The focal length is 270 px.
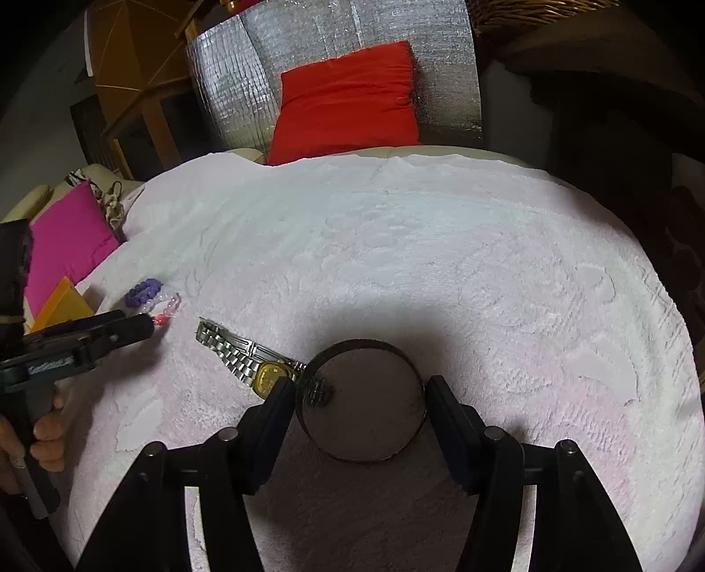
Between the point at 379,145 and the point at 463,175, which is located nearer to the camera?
the point at 463,175

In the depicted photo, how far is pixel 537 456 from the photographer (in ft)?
0.197

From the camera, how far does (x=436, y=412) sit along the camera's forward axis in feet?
0.310

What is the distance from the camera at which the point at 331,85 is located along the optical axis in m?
0.546

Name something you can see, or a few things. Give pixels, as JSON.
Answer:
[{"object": "pink cushion", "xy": [66, 237]}, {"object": "thin dark metal bangle", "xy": [361, 347]}]

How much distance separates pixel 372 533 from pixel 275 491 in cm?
4.7

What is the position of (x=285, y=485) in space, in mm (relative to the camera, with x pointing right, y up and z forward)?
(-32, -79, 100)

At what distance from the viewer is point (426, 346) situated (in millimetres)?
136

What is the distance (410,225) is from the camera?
0.212m

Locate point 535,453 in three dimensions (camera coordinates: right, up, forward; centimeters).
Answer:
(5.5, -4.4, 6.1)

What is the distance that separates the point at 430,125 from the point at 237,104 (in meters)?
0.713

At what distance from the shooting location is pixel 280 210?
0.286 metres

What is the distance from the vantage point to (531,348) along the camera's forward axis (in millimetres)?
120

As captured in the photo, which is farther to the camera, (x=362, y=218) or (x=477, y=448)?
(x=362, y=218)

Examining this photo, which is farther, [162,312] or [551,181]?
[551,181]

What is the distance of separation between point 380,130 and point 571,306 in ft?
1.940

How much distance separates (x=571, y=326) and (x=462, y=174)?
0.226 m

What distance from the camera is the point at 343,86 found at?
1.754 feet
